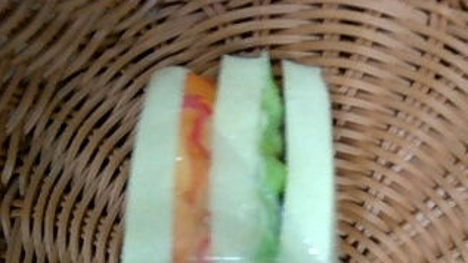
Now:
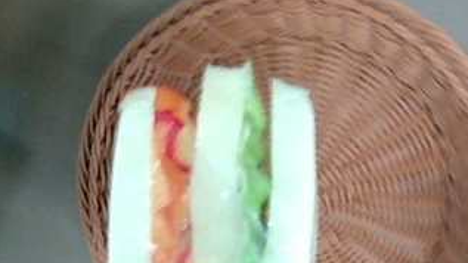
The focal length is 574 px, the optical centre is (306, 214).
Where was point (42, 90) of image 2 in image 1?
out of view
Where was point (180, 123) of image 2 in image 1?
moved
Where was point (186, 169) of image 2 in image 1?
moved
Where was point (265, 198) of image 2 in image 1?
moved
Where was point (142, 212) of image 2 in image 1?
moved
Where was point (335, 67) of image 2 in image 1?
out of view
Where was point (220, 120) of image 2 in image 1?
moved
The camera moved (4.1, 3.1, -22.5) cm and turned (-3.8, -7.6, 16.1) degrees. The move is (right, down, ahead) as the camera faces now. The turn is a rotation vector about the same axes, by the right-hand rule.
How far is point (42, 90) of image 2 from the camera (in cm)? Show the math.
Match in image 1: out of view, so can't triangulate
Depth ~ 43.0 cm
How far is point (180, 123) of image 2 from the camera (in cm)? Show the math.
Match in image 1: it moved, so can't triangulate
Depth ~ 14.1 cm
